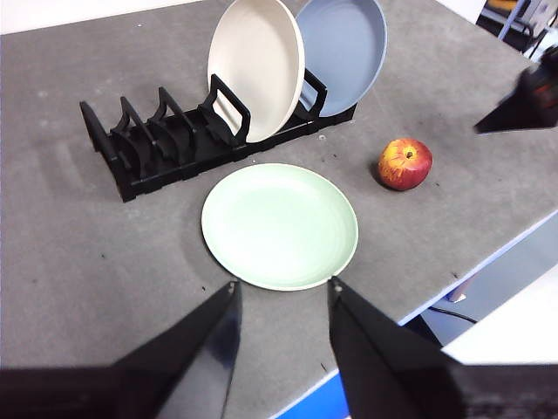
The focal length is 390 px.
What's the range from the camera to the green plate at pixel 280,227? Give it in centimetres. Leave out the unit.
52.2
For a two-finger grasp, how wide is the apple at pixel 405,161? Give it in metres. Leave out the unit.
0.069
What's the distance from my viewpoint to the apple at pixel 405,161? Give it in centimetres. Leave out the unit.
54.8
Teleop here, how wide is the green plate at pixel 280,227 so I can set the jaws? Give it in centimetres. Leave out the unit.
20.0
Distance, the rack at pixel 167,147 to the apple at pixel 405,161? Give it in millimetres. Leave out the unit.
334
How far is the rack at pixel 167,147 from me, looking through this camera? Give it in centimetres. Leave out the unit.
56.2
